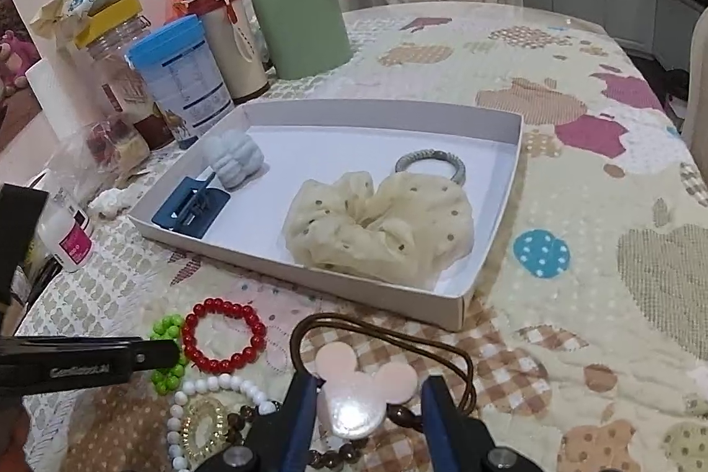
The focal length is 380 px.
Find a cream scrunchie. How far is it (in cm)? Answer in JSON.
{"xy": [382, 229], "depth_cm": 23.0}
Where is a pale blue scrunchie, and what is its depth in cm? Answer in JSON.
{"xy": [233, 161], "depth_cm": 33.8}
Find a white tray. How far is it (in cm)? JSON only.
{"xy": [340, 147], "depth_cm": 36.2}
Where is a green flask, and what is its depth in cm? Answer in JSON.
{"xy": [292, 0], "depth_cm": 42.9}
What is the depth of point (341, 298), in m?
0.25
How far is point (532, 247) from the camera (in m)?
0.24
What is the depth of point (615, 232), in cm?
23.4
